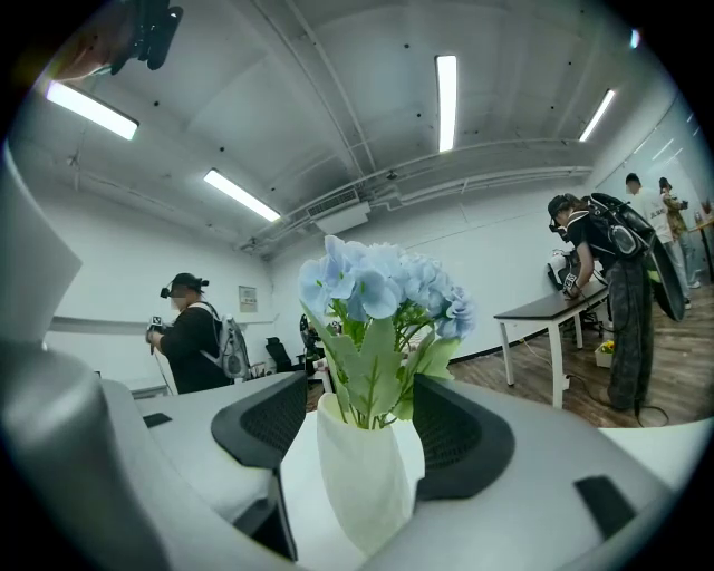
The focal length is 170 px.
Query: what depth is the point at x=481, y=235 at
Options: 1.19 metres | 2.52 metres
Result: 2.52 metres
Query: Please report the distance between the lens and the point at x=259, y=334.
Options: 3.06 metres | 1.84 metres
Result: 3.06 metres
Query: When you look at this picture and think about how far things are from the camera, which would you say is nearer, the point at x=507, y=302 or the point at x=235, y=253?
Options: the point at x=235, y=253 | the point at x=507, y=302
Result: the point at x=507, y=302
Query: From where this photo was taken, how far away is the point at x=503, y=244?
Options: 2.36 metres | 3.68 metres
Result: 2.36 metres
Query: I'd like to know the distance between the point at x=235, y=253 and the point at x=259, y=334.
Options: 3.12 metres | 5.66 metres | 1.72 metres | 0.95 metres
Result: 1.72 metres
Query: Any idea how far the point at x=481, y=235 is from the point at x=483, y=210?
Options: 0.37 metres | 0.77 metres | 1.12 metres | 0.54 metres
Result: 0.54 metres
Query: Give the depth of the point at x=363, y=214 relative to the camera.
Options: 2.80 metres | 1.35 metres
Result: 2.80 metres
